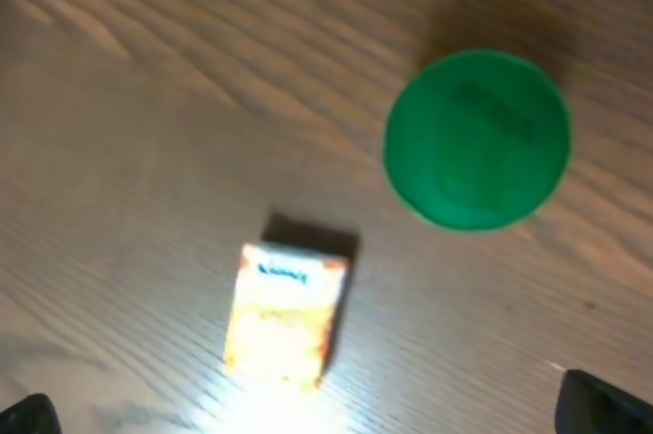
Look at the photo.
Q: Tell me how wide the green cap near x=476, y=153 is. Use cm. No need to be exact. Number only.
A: 6
